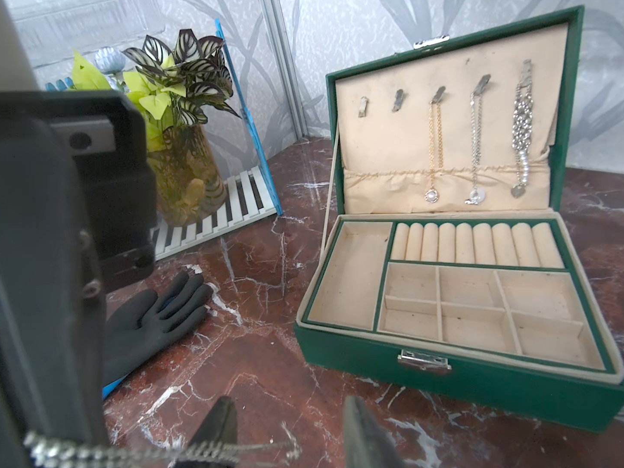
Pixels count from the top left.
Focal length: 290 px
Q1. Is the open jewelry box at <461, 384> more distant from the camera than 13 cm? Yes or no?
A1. yes

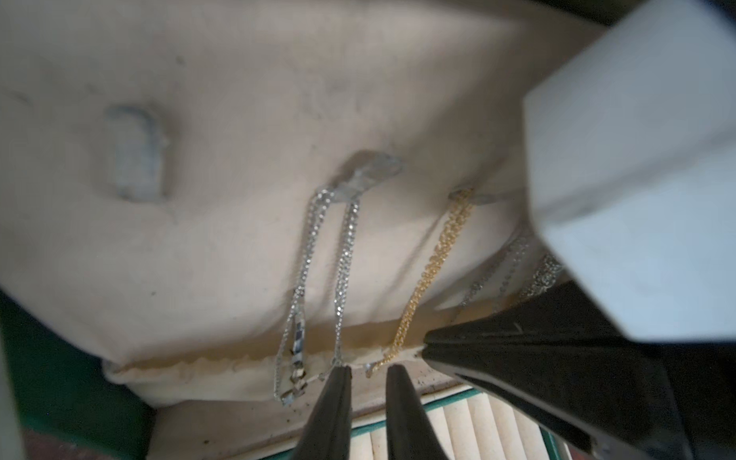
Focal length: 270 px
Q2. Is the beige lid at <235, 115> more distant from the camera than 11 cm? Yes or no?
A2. no

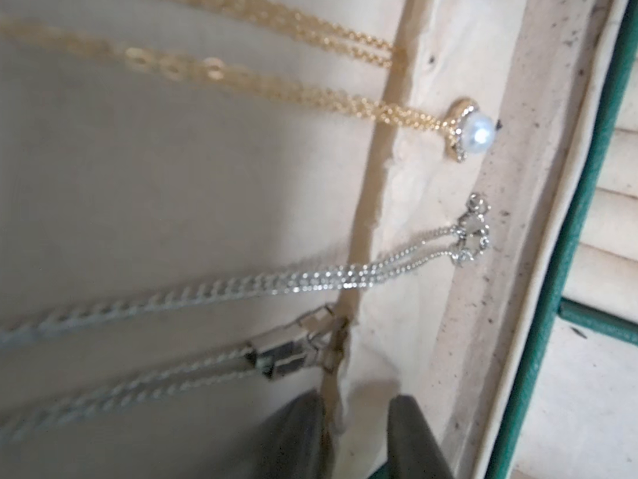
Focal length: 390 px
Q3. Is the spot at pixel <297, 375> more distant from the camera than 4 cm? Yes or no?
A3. yes

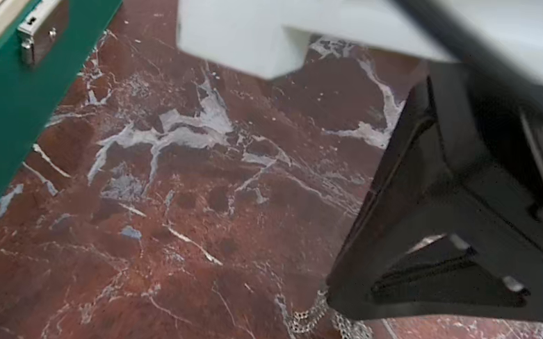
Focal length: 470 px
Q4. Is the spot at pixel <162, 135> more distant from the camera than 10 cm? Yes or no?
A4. yes

